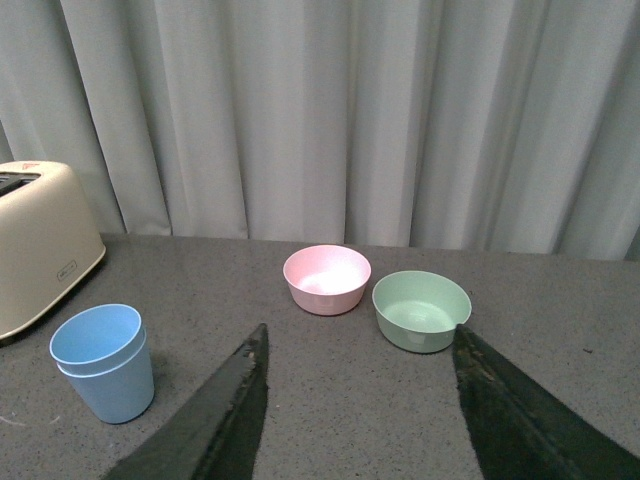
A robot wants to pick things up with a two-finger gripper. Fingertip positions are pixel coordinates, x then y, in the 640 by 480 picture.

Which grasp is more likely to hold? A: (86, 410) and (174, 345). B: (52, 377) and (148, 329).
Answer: B

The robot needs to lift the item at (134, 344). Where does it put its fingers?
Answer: [[52, 377], [153, 335]]

